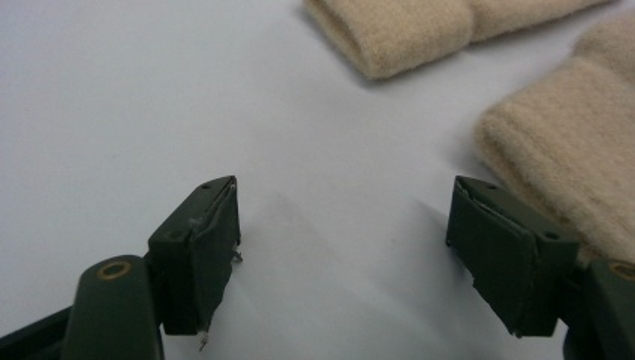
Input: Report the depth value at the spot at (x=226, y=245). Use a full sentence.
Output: From where the picture was taken, the spot at (x=226, y=245) is about 8.1 centimeters away.
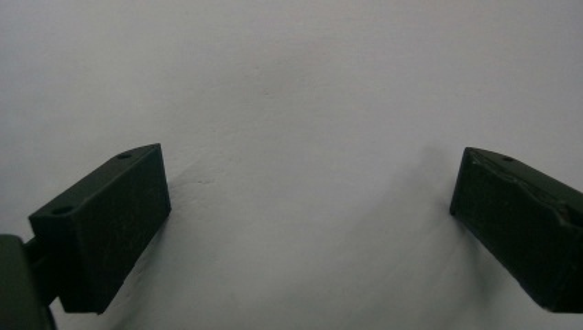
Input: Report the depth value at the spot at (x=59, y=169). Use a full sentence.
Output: From where the picture was taken, the spot at (x=59, y=169) is about 10.1 centimeters away.
